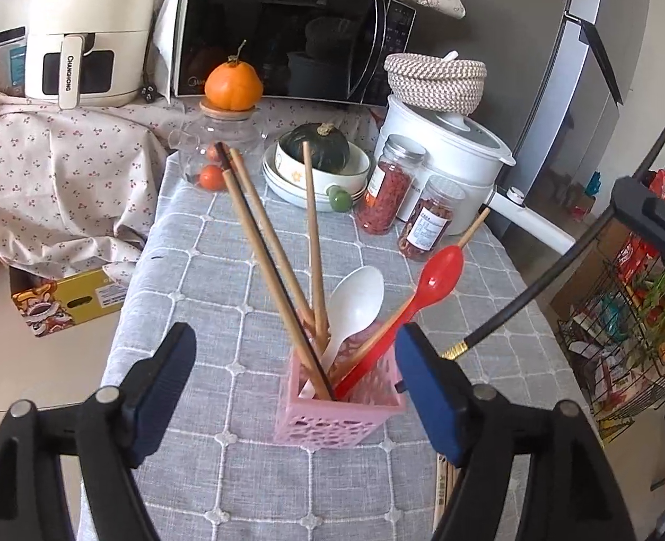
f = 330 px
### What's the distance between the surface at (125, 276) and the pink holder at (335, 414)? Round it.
approx. 0.52 m

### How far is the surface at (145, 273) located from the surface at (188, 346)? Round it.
approx. 0.28 m

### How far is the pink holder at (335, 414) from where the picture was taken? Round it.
approx. 0.20 m

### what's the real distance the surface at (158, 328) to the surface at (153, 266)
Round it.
approx. 0.09 m

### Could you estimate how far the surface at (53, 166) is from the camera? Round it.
approx. 0.35 m

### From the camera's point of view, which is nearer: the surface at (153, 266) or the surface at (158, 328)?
the surface at (158, 328)

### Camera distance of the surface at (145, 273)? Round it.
approx. 0.33 m

